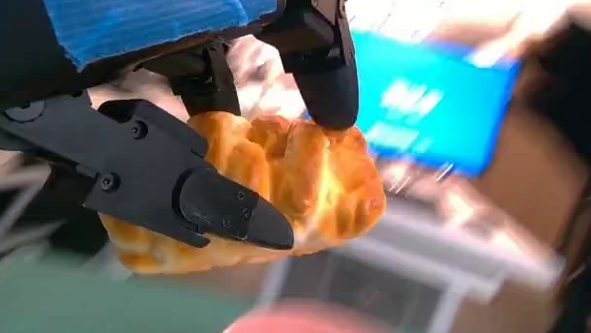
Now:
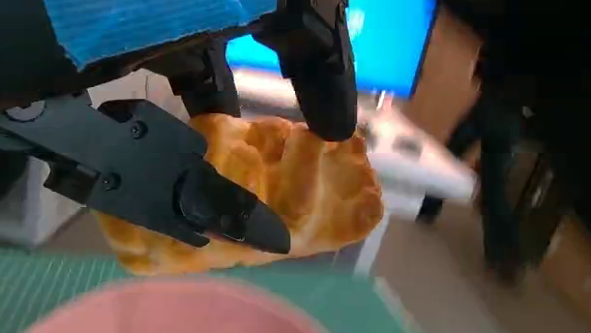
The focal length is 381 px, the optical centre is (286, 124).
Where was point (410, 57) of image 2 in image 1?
[479, 136]
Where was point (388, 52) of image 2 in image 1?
[456, 130]
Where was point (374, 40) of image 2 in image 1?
[443, 118]
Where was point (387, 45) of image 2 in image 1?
[456, 123]
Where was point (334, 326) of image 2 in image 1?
out of view
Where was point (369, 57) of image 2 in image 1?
[438, 134]
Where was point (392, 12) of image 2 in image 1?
[461, 92]
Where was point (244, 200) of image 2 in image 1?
on the gripper
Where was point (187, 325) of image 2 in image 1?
out of view
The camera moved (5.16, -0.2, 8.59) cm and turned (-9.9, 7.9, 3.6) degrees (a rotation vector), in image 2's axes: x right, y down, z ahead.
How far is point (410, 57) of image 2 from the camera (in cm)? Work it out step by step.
Match in image 1: (479, 136)
Lens distortion: small
Corrected for the turn = (479, 136) rotated by (9.9, -7.9, -3.6) degrees = (417, 61)
Shift in x = 417 - 410 = 7 px, too small to triangulate
Depth by eye ≈ 112.1 cm
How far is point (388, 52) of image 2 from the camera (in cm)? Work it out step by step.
Match in image 1: (456, 130)
Lens distortion: small
Corrected for the turn = (456, 130) rotated by (9.9, -7.9, -3.6) degrees = (396, 56)
Shift in x = 396 - 388 = 8 px, too small to triangulate
Depth by eye ≈ 111.1 cm
